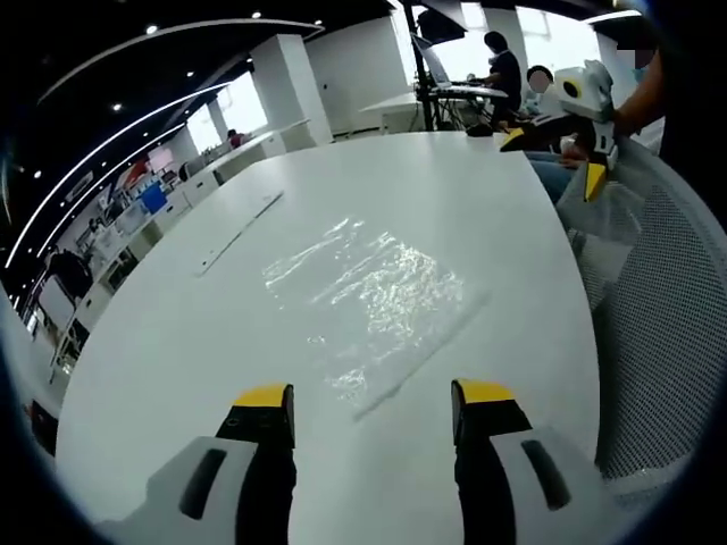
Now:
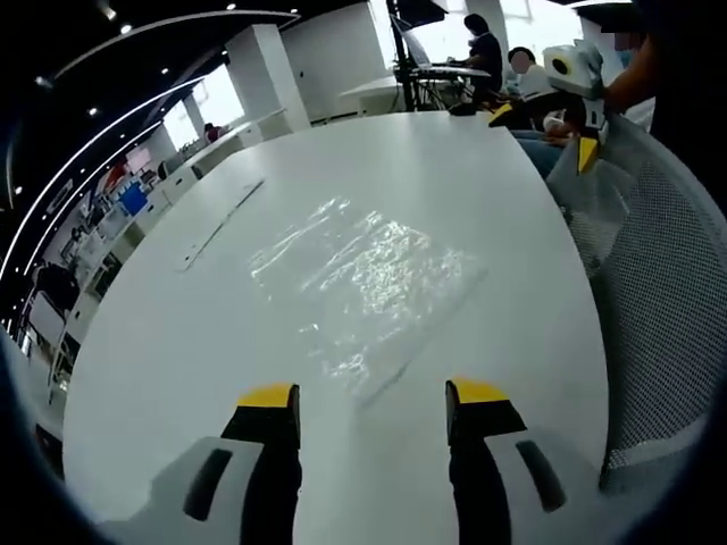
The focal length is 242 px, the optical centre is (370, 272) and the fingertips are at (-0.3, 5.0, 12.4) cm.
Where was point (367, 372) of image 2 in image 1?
[365, 386]
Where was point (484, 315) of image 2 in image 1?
[482, 338]
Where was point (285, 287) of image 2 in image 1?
[296, 300]
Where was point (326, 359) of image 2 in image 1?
[328, 371]
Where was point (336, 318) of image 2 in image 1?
[342, 333]
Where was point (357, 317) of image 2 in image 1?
[361, 333]
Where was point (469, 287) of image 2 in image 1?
[472, 311]
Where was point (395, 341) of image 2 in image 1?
[396, 358]
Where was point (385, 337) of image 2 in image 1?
[386, 354]
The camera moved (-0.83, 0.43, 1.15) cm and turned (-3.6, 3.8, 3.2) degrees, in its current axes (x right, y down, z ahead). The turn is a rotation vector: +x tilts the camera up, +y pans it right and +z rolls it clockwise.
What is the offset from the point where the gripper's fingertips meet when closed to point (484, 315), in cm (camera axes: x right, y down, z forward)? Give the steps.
Match in image 1: (482, 338)
Lens distortion: too large to triangulate
Depth by eye: about 18.3 cm
Right of the camera: about 9.5 cm
Down from the camera: about 3.5 cm
From the fingertips = (right, down, depth) - fingertips = (9.5, 3.5, 18.3) - (-0.3, 5.0, 12.4) = (9.8, -1.5, 5.9) cm
Between the fingers? no
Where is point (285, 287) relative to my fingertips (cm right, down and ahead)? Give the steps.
Match in image 1: (296, 300)
Lens distortion: small
With the camera's turn undone = (296, 300) rotated by (3.6, -3.8, -3.2) degrees = (280, 290)
Disparity in x = 280 - 285 = -5 px, too small to triangulate
Depth by eye: about 25.3 cm
Right of the camera: about -9.3 cm
Down from the camera: about 1.7 cm
From the fingertips = (right, down, depth) - fingertips = (-9.3, 1.7, 25.3) - (-0.3, 5.0, 12.4) = (-9.0, -3.3, 12.9) cm
Between the fingers? no
